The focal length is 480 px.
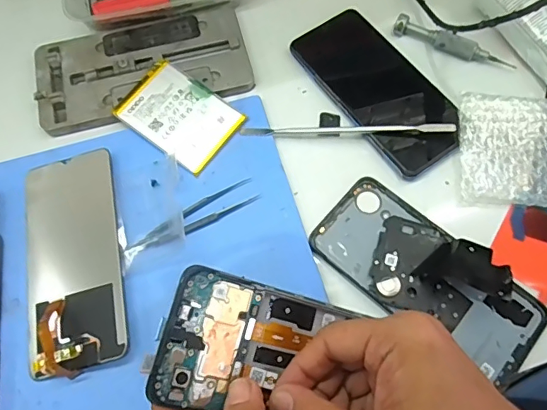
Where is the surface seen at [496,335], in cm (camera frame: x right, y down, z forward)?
(15.4, 9.0, 33.2)

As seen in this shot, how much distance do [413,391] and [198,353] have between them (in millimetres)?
109

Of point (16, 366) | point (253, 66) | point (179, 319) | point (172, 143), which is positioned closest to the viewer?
point (179, 319)

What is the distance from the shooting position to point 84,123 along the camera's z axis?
15.61 inches

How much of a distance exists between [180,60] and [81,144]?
0.107 metres

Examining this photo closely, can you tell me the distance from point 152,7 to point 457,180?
29.5 centimetres

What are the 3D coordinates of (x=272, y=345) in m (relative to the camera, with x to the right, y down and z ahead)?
(0.000, 0.081, 0.282)

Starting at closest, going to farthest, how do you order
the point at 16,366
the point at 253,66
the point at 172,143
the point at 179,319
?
the point at 179,319
the point at 16,366
the point at 172,143
the point at 253,66

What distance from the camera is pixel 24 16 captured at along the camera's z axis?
1.471 ft

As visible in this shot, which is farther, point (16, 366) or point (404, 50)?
point (404, 50)

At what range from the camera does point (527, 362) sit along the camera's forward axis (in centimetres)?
32.3

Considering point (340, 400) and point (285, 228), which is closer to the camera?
point (340, 400)

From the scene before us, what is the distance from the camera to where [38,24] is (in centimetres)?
44.1

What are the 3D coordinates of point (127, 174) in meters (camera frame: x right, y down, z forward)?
(-0.114, -0.024, 0.377)

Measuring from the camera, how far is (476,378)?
0.754ft

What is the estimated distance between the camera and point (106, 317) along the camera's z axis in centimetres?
32.6

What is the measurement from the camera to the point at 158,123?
38.6 cm

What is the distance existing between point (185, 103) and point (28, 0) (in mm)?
208

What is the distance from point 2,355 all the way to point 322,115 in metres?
0.292

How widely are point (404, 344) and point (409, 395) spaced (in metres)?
0.023

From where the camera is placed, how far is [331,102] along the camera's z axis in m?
0.403

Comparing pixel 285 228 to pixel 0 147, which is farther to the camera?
pixel 0 147

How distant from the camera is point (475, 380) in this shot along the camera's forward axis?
0.229 meters
